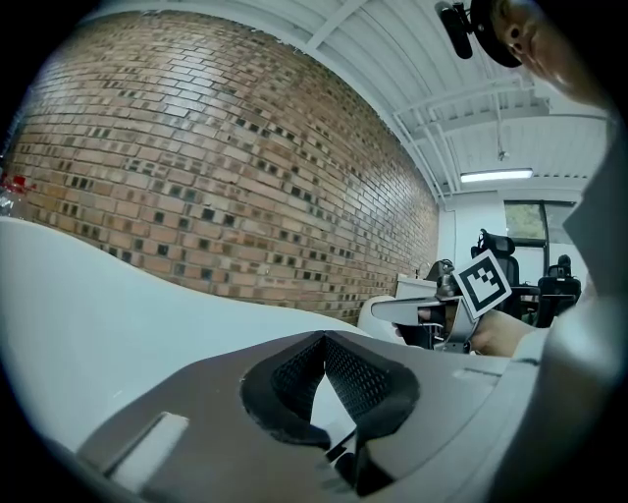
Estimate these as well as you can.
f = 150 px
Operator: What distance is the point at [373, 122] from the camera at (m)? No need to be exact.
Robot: around 1.11 m
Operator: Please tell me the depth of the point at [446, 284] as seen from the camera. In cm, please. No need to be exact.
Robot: around 17 cm
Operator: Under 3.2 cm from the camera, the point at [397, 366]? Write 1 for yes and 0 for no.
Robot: 0
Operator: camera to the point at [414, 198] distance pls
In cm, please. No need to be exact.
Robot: around 167 cm
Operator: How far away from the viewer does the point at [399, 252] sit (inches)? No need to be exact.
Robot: around 56 in
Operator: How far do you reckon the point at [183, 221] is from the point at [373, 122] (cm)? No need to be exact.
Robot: around 169 cm
